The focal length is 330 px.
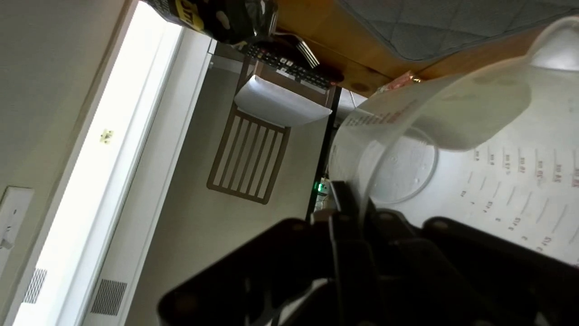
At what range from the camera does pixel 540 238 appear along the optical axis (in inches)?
7.49

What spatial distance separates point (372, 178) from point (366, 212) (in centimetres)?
1.5

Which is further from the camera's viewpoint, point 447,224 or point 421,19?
point 421,19

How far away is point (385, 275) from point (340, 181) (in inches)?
2.44

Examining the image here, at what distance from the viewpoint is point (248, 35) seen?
34.8 cm

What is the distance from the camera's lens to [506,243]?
112 mm

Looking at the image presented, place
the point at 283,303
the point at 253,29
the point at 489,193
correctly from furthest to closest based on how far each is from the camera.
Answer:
the point at 253,29 → the point at 489,193 → the point at 283,303

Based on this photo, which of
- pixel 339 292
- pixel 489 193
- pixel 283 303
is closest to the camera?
pixel 339 292

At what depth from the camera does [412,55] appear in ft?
1.346

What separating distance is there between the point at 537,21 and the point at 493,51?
60 mm

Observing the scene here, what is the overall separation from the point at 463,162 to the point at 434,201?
0.101 feet

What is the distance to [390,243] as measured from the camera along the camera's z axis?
0.371 feet

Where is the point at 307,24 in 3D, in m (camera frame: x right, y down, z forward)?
(0.018, -0.170, 0.402)

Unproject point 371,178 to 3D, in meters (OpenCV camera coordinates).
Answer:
(0.033, 0.005, 0.137)

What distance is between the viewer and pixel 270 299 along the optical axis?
0.349ft

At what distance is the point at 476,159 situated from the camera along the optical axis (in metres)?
0.206

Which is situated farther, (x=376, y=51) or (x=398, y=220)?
(x=376, y=51)

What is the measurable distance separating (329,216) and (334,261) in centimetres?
4.3

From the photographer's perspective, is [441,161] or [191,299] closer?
[191,299]

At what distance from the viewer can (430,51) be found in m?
0.396

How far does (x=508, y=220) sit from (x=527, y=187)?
0.074ft

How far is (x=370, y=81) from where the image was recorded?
1.667 feet

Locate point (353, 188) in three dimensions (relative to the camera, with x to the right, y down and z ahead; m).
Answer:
(0.028, 0.011, 0.154)
